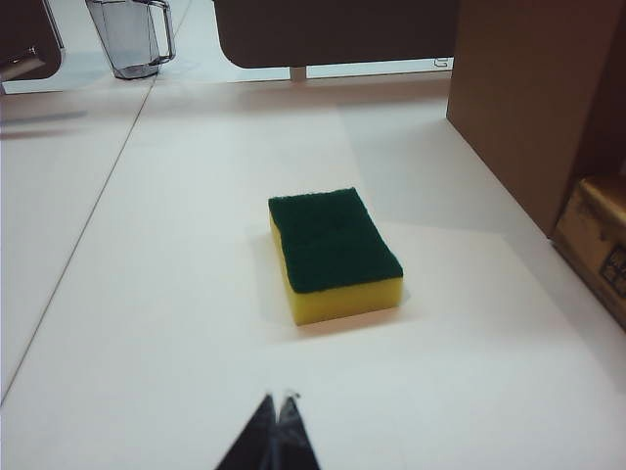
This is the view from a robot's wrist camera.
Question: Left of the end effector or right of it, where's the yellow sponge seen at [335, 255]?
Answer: Right.

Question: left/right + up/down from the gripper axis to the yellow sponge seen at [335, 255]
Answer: 16 mm to the right and 68 mm down.

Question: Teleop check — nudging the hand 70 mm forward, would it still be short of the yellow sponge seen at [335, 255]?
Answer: Yep.

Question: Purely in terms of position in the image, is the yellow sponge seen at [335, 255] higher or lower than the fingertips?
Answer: Higher.

